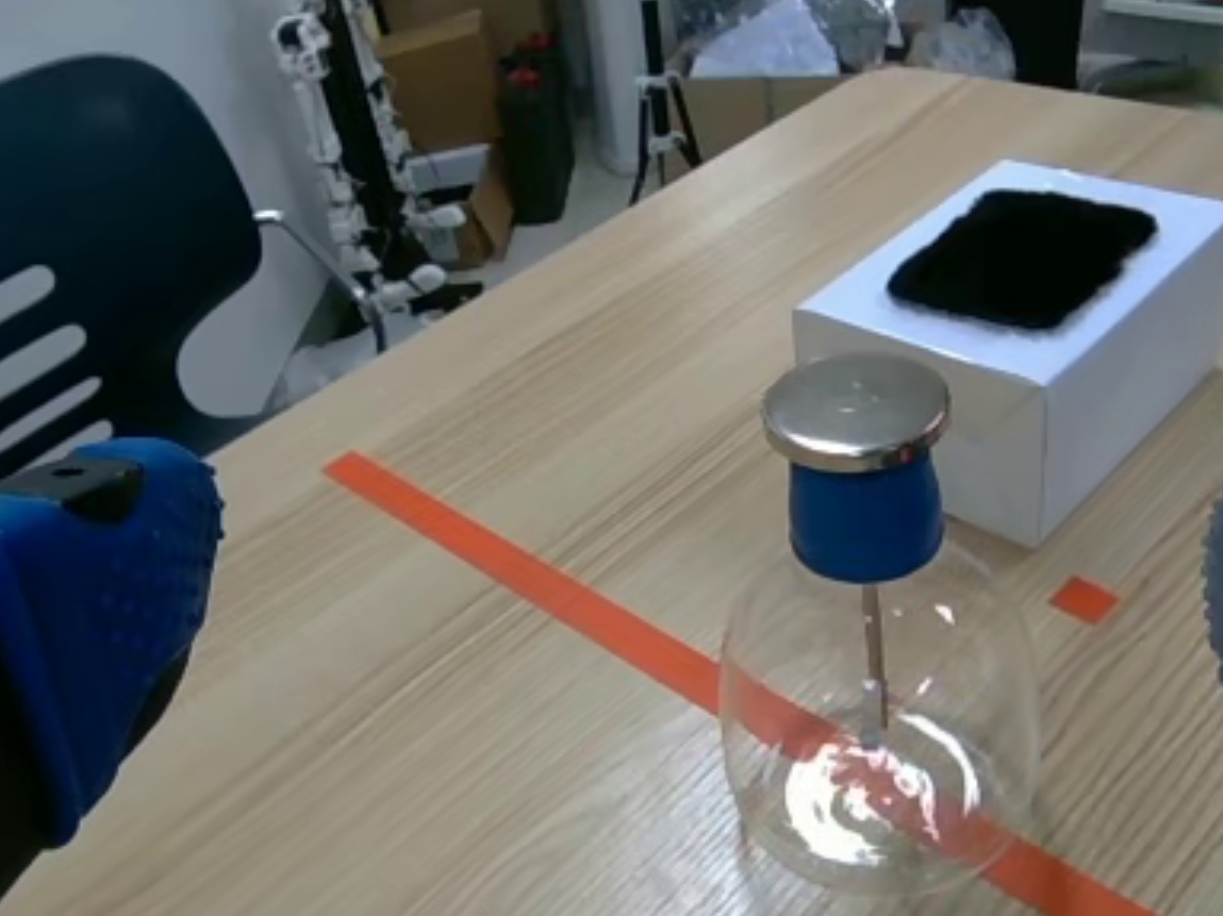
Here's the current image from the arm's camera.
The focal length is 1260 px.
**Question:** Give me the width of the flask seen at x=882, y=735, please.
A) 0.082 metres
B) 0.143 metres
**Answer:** A)

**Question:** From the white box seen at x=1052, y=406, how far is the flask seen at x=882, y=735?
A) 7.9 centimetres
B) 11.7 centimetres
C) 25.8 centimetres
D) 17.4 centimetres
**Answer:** D)

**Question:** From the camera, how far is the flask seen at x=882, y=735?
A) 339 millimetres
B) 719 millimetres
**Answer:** A)

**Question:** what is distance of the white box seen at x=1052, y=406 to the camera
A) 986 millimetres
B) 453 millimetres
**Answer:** B)

